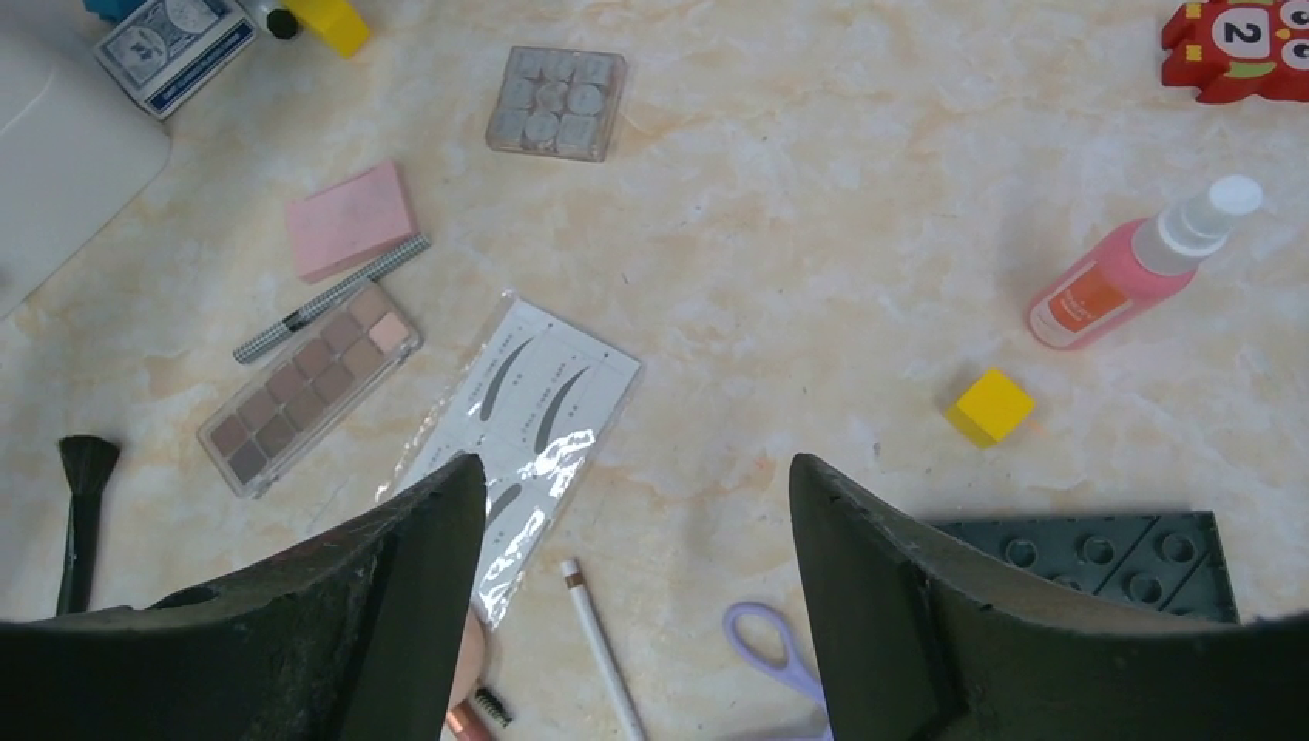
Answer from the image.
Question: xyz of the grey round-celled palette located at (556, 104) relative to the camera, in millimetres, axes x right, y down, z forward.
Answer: -57, -156, 384

